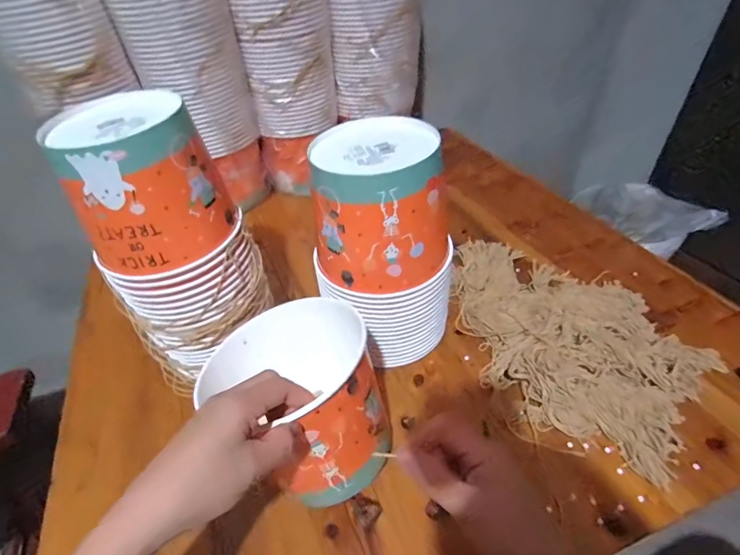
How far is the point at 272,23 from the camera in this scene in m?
0.634

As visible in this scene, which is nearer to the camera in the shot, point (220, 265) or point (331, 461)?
point (331, 461)

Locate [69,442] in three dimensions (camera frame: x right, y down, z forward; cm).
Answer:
(-36.7, 20.2, 46.3)

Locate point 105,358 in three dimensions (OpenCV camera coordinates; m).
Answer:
(-0.386, 0.118, 0.558)

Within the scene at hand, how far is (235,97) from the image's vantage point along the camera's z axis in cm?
68.9

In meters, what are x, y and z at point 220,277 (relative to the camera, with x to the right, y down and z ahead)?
(-0.168, 0.000, 0.439)

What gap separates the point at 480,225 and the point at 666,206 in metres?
0.816

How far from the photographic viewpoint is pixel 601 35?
1067mm

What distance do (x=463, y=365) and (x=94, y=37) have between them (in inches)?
27.24

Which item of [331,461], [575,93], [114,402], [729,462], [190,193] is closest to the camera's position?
[331,461]

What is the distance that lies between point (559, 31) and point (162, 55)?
40.93 inches

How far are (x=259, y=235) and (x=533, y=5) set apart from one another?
997 mm

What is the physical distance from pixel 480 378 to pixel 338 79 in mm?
606

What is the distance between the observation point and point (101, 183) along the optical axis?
34.0 cm

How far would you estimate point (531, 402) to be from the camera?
462 mm

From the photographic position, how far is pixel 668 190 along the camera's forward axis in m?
1.262

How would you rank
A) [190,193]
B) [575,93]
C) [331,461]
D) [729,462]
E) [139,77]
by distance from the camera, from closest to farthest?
[331,461] → [190,193] → [729,462] → [139,77] → [575,93]

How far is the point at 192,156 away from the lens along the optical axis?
0.381 m

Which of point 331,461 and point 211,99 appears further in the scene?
point 211,99

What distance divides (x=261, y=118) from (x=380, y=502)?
25.96 inches

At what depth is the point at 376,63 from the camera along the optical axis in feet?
2.387

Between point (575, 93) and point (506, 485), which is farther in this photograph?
point (575, 93)

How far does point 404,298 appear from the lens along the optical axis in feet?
1.495
